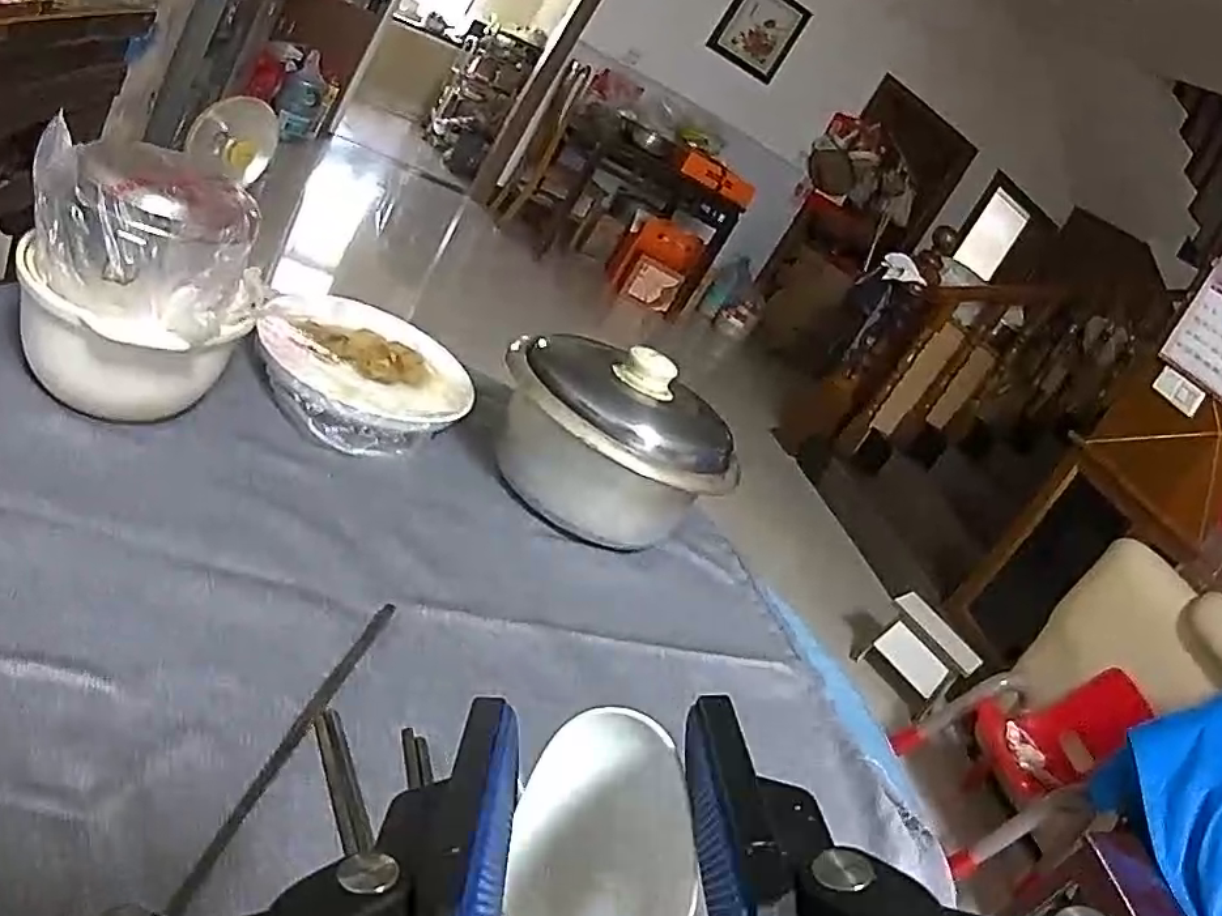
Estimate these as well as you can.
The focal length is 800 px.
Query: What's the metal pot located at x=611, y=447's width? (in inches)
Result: 7.5in
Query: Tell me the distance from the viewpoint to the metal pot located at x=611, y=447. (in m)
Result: 0.591m
